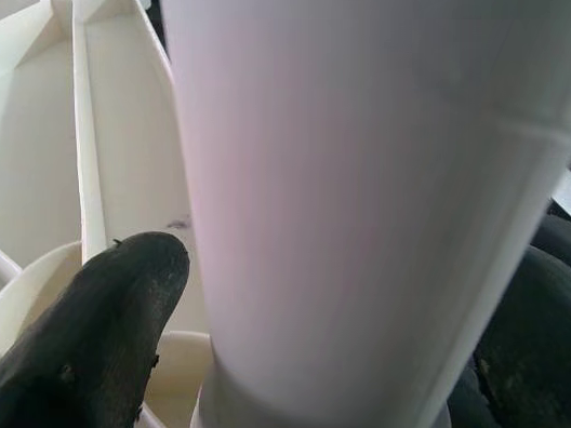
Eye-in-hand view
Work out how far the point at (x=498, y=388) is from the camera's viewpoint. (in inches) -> 2.9
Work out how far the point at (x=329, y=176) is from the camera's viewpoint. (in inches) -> 2.0
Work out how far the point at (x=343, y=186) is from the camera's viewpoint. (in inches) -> 2.0
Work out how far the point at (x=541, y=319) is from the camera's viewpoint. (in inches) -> 2.7
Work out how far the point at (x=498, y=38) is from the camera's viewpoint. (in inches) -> 1.6
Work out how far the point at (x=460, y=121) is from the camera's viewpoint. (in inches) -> 1.8
